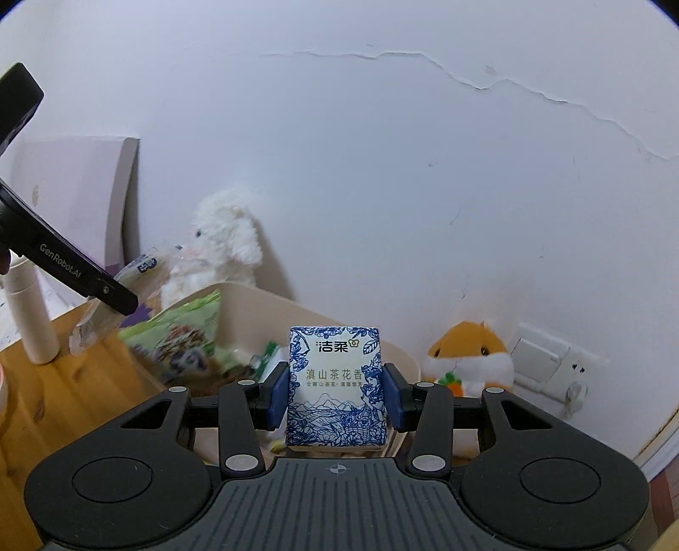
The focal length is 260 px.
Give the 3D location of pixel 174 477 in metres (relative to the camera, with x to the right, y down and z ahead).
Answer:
(-0.039, 0.046, 0.040)

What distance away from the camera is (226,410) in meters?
0.073

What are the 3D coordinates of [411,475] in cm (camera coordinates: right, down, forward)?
(1.8, 4.6, 4.9)

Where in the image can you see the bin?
(339, 321)

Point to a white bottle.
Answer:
[30, 313]

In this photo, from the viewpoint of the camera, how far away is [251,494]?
0.042 metres

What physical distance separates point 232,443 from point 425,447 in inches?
2.05

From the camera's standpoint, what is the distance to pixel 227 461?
5.1 cm

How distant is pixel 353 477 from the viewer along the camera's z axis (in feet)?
0.162

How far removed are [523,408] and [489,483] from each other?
4.1cm

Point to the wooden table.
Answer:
(63, 389)

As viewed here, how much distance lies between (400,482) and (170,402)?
0.078 metres

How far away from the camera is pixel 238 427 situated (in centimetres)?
6.6

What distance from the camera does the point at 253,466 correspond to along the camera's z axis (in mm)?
51

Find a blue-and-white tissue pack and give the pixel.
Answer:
(335,386)

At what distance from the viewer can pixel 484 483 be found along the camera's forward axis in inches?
1.57

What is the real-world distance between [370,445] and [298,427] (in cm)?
3.4

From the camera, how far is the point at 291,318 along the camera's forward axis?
29.8 cm
